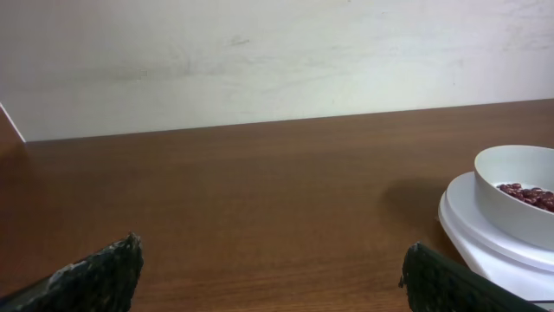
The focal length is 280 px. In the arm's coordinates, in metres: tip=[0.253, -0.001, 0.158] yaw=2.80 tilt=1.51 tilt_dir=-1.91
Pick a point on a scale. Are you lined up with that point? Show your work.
Scale: pixel (514, 263)
Where the gripper would land if lowered vertically: below the picture
Error right in the picture ≈ 0.197 m
Error up in the picture ≈ 0.100 m
Picture right, in the arm's axes = (cos(yaw), sin(yaw)) = (cos(2.80), sin(2.80)) = (-0.942, 0.335)
Picture up, in the arm's axes = (-sin(yaw), cos(yaw)) = (-0.335, -0.942)
Move = error right * picture right + error up * picture up = 0.197 * (-0.942, 0.335) + 0.100 * (-0.335, -0.942) = (-0.219, -0.028) m
New position = tip + move = (0.253, -0.001) + (-0.219, -0.028) = (0.034, -0.029) m
Distance to move = sqrt((-0.219)^2 + (-0.028)^2) = 0.221 m
Lined up (within 0.02 m)? 0.221 >= 0.02, so no
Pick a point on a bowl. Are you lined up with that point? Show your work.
Bowl: pixel (508, 164)
Where the gripper would land if lowered vertically: below the picture
Error right in the picture ≈ 0.246 m
Error up in the picture ≈ 0.196 m
Picture right, in the arm's axes = (cos(yaw), sin(yaw)) = (cos(2.80), sin(2.80)) = (-0.942, 0.335)
Picture up, in the arm's axes = (-sin(yaw), cos(yaw)) = (-0.335, -0.942)
Move = error right * picture right + error up * picture up = 0.246 * (-0.942, 0.335) + 0.196 * (-0.335, -0.942) = (-0.297, -0.102) m
New position = tip + move = (0.253, -0.001) + (-0.297, -0.102) = (-0.044, -0.103) m
Distance to move = sqrt((-0.297)^2 + (-0.102)^2) = 0.314 m
Lined up (within 0.02 m)? 0.314 >= 0.02, so no
